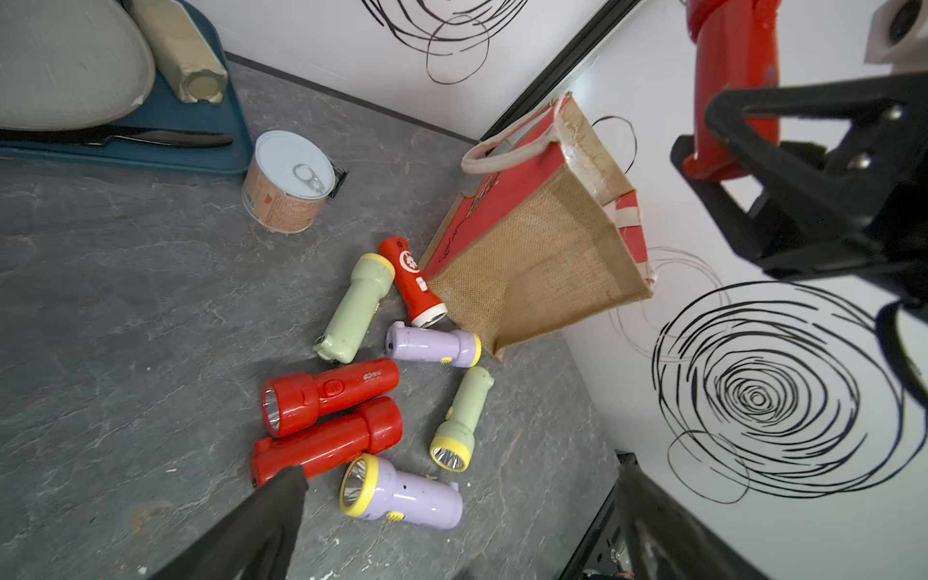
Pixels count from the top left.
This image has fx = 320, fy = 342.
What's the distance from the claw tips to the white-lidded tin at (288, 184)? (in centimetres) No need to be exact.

That's about 31 centimetres.

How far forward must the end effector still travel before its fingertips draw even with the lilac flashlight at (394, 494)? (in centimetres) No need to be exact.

Roughly 12 centimetres ahead of the tips.

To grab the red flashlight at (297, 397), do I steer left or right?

left

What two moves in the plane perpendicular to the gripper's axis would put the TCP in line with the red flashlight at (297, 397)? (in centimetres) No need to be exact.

It's 13 centimetres to the left and 10 centimetres down.

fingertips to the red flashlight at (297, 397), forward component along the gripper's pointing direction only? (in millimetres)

Looks like 136 millimetres.

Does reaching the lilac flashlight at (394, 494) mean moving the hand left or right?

Left.

